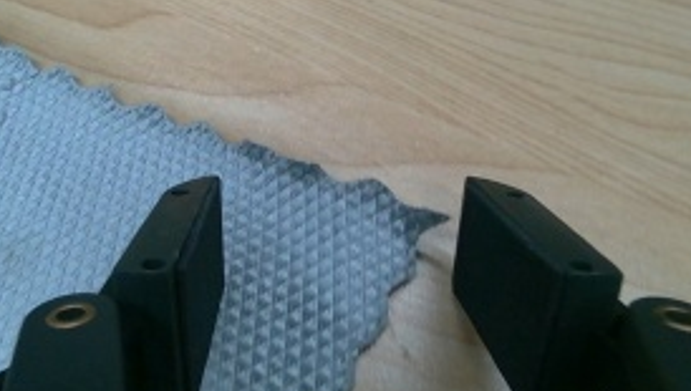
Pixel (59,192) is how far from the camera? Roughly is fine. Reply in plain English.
Around 11 cm.
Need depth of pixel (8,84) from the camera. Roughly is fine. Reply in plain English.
Looks like 13 cm.
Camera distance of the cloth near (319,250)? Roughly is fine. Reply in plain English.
The camera is 11 cm from the cloth near (319,250).
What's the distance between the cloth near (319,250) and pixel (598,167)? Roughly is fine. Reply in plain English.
About 7 cm, straight-line.
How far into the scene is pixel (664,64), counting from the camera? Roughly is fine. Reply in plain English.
The camera is 14 cm from pixel (664,64).
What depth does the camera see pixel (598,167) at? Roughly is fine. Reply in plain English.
Its depth is about 13 cm.
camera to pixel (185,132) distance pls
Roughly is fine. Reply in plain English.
It's 12 cm away.
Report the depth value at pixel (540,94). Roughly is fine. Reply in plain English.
Somewhere near 14 cm.
